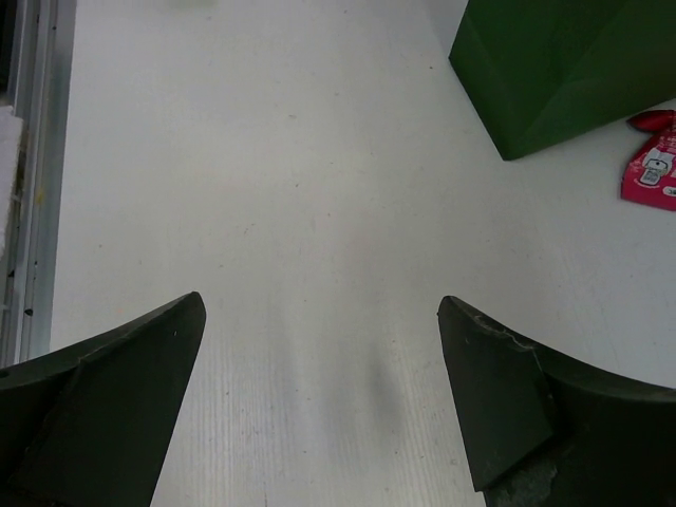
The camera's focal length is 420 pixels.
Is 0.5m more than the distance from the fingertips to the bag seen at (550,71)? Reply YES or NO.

YES

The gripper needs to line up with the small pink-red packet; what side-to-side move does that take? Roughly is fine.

From here, 0.25m right.

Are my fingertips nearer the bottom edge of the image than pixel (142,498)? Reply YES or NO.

NO.

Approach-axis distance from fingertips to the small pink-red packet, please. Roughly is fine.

Around 0.17m to go.

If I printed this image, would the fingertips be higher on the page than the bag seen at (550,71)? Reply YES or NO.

NO.

